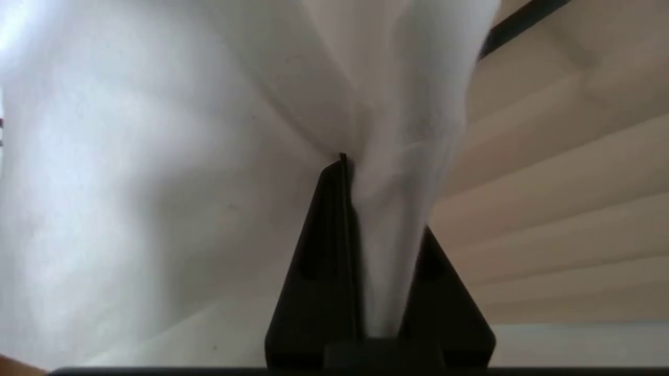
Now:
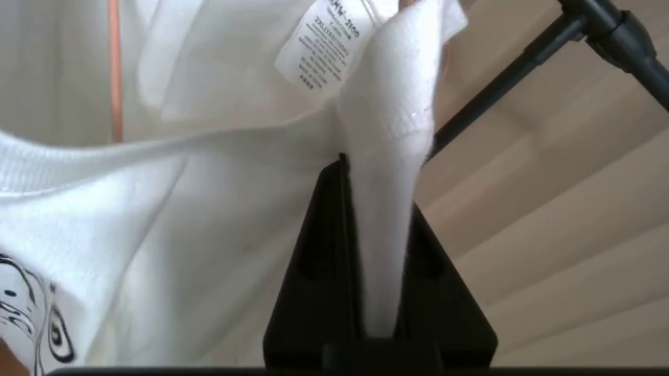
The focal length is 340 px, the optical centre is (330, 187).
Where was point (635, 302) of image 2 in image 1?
[609, 263]
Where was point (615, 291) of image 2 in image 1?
[594, 251]
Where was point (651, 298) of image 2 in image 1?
[626, 261]
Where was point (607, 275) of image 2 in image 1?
[592, 234]
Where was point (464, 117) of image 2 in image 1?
[502, 31]
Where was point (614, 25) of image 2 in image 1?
out of view
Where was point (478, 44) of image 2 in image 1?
out of view
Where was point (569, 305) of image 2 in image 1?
[546, 256]
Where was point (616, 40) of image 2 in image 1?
out of view
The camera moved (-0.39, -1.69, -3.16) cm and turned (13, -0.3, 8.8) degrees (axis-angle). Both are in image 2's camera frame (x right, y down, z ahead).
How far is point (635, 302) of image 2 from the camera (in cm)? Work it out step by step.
In image 1: (609, 263)
Lens distortion: too large to triangulate
Depth ≈ 77.5 cm
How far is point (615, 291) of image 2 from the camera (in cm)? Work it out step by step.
In image 1: (594, 251)
Lens distortion: too large to triangulate
Depth ≈ 77.5 cm
